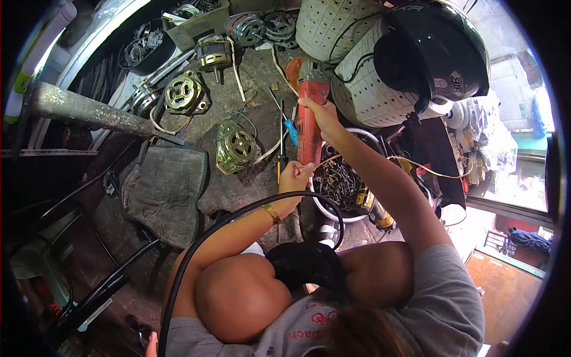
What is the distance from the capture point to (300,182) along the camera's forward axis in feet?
1.332

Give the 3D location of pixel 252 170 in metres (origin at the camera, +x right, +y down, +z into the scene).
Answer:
(-0.086, -0.027, 0.602)

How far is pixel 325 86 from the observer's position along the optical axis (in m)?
0.371

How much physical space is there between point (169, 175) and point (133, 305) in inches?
34.62

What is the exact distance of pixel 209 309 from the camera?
0.539 feet

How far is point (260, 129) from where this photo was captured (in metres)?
0.595

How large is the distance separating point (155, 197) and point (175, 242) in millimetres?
164

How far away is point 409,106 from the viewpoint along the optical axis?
312mm

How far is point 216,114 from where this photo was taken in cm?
58.4

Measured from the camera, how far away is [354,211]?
535 millimetres

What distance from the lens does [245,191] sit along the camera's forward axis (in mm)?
596

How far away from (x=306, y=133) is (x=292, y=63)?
0.202 meters

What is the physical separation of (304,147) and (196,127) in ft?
1.299

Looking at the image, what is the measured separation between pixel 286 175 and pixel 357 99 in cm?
29.6

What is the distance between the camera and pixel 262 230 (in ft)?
1.178

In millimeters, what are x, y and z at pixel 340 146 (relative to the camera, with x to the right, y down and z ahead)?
(128, -68, 366)

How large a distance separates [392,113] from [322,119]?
0.208 meters

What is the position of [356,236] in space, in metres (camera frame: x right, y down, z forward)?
(0.313, 0.230, 0.667)
